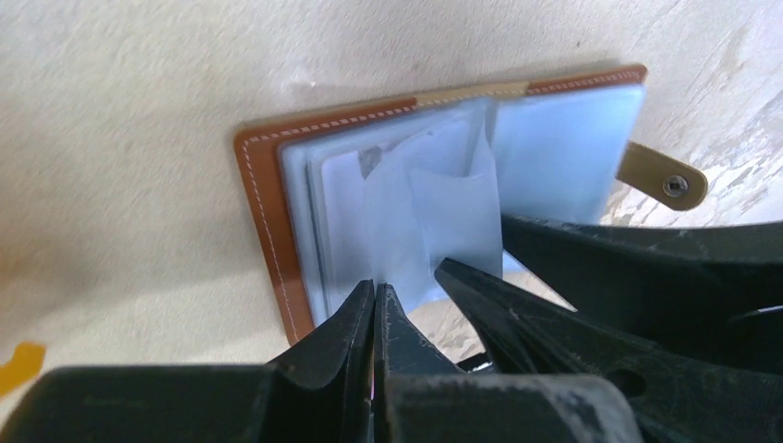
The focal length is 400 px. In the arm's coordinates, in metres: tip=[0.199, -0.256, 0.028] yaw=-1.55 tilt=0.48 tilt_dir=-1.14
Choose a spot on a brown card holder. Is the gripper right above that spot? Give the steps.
Brown card holder: pixel (654, 173)
Going straight down, the gripper lands at: (367, 275)
Offset right in the picture ~ 0.139 m
Offset up in the picture ~ 0.019 m
Picture right, in the arm's axes = (cos(yaw), sin(yaw)) = (cos(-1.55), sin(-1.55)) = (0.021, -1.000)
Picture up, in the arm's axes = (-sin(yaw), cos(yaw)) = (1.000, 0.021)
Move = offset right * picture right + offset up * picture up = 0.139 * (0.021, -1.000) + 0.019 * (1.000, 0.021) = (0.022, -0.139) m
Goal = tip + move = (0.199, -0.256) + (0.022, -0.139) = (0.221, -0.395) m
Length of the move = sqrt(0.022**2 + (-0.139)**2) = 0.141 m
Lined up (within 0.02 m)? 0.141 >= 0.02, so no
